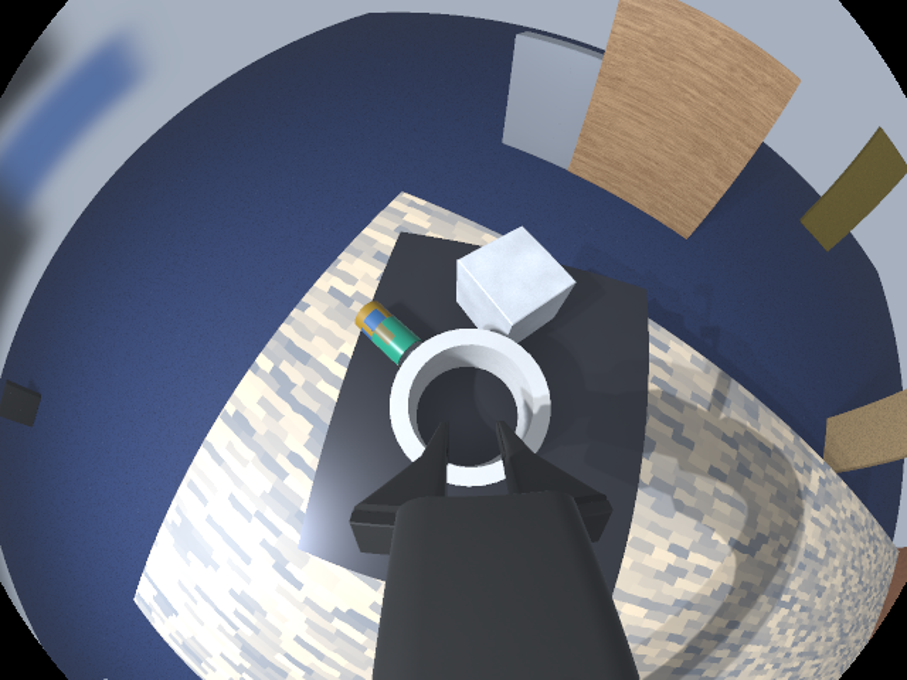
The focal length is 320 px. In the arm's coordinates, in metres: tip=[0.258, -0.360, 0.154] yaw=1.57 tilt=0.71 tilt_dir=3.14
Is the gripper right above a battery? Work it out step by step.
Battery: at (387, 332)
Going straight down, the gripper lands at: (465, 438)
Offset right in the picture ≈ -0.056 m
Offset up in the picture ≈ 0.074 m
Picture right, in the arm's axes = (cos(yaw), sin(yaw)) = (cos(1.57), sin(1.57)) = (0.001, 1.000)
Picture up, in the arm's axes = (-sin(yaw), cos(yaw)) = (-1.000, 0.001)
Move = offset right × picture right + offset up × picture up = -0.056 × (0.001, 1.000) + 0.074 × (-1.000, 0.001) = (-0.074, -0.056) m
New position = tip + move = (0.258, -0.360) + (-0.074, -0.056) = (0.184, -0.416) m
Length of the move = √((-0.074)² + (-0.056)²) = 0.093 m
Lined up (within 0.02 m)? 0.093 ≥ 0.02, so no
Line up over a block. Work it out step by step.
Block: at (512, 285)
Going straight down, the gripper lands at: (465, 438)
Offset right in the picture ≈ 0.030 m
Offset up in the picture ≈ 0.092 m
Picture right, in the arm's axes = (cos(yaw), sin(yaw)) = (cos(1.57), sin(1.57)) = (0.001, 1.000)
Picture up, in the arm's axes = (-sin(yaw), cos(yaw)) = (-1.000, 0.001)
Move = offset right × picture right + offset up × picture up = 0.030 × (0.001, 1.000) + 0.092 × (-1.000, 0.001) = (-0.092, 0.030) m
New position = tip + move = (0.258, -0.360) + (-0.092, 0.030) = (0.166, -0.330) m
Length of the move = √((-0.092)² + 0.030²) = 0.097 m
Lined up already (within 0.02 m)? 0.097 ≥ 0.02, so no
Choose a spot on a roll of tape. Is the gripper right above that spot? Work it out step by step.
Roll of tape: at (483, 357)
Going straight down, the gripper lands at: (465, 438)
Offset right in the picture ≈ 0.013 m
Offset up in the picture ≈ 0.053 m
Picture right, in the arm's axes = (cos(yaw), sin(yaw)) = (cos(1.57), sin(1.57)) = (0.001, 1.000)
Picture up, in the arm's axes = (-sin(yaw), cos(yaw)) = (-1.000, 0.001)
Move = offset right × picture right + offset up × picture up = 0.013 × (0.001, 1.000) + 0.053 × (-1.000, 0.001) = (-0.053, 0.013) m
New position = tip + move = (0.258, -0.360) + (-0.053, 0.013) = (0.205, -0.347) m
Length of the move = √((-0.053)² + 0.013²) = 0.055 m
Lined up (within 0.02 m)? 0.055 ≥ 0.02, so no
